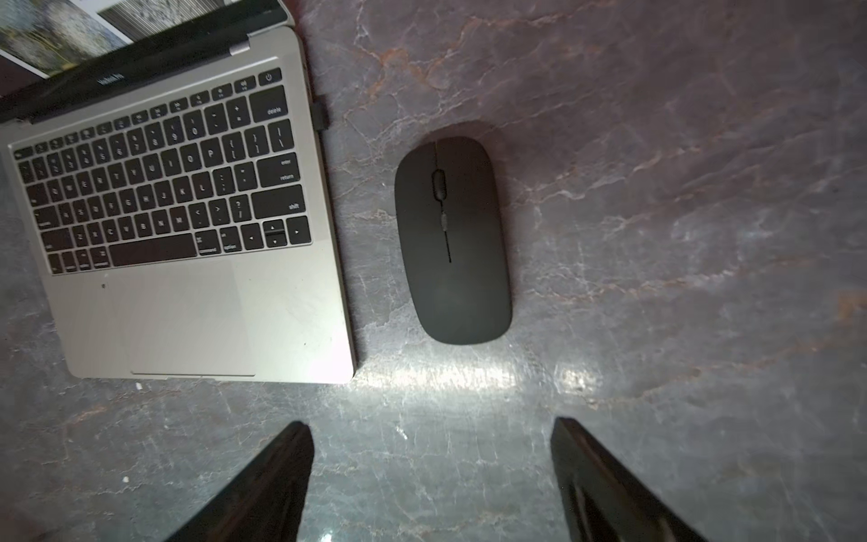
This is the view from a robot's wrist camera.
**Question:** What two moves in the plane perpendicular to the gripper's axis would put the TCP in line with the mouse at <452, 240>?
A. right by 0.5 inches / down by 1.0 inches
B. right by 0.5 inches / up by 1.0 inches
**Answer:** B

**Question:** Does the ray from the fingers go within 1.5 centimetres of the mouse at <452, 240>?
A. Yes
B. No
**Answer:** B

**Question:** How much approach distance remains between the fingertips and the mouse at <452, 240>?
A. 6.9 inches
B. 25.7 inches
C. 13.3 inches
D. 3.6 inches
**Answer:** D

